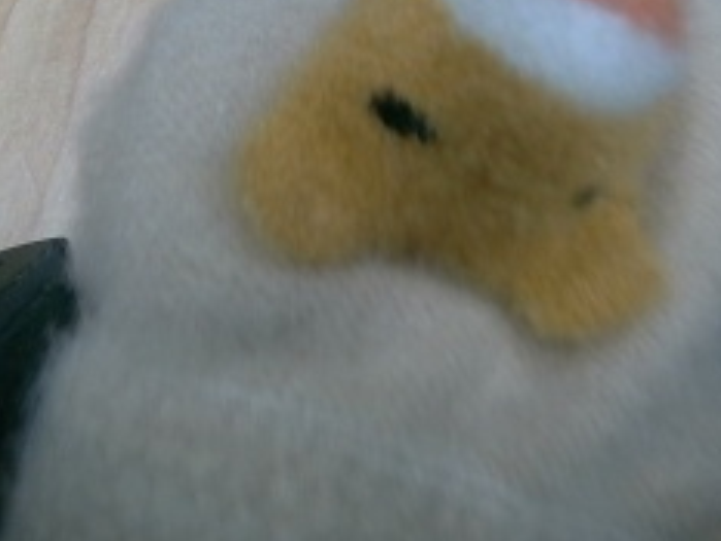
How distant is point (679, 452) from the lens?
80 mm

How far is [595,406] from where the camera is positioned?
0.248 feet

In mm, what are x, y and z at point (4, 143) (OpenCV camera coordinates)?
(-60, -21, 112)

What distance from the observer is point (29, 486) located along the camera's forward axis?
7.2 centimetres

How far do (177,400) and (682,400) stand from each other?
0.06 m

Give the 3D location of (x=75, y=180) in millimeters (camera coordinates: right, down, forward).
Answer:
(-47, -15, 110)

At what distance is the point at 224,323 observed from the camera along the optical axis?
0.08m

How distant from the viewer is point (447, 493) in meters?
0.07

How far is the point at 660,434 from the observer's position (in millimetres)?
79

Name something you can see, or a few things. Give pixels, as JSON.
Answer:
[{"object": "plush toy", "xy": [397, 292]}]

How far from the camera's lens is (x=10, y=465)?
2.81 inches

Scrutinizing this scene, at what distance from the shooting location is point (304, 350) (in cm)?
7.9

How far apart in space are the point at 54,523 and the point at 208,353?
2.4 centimetres
